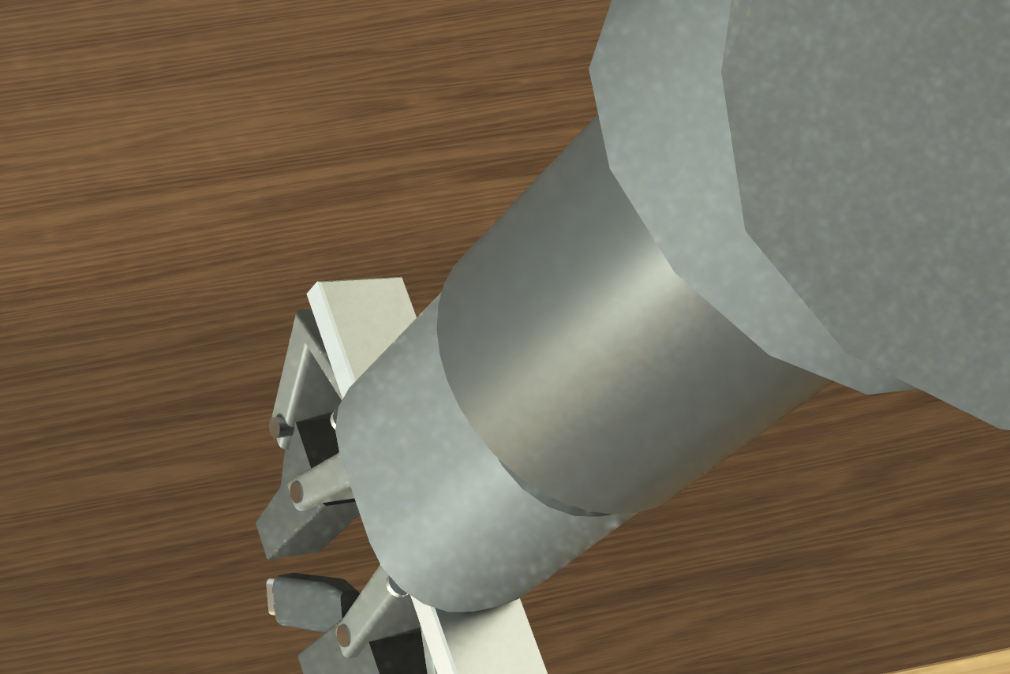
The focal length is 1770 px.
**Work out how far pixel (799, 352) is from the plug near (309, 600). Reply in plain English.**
Around 6.8 inches.

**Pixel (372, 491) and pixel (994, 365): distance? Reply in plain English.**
roughly 5.8 inches

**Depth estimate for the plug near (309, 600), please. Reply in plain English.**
14.9 inches or so.

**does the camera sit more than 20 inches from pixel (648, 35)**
nope

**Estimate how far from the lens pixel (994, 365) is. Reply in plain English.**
Depth: 8.0 inches.

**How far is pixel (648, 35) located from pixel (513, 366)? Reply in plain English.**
Estimated: 2.5 inches.

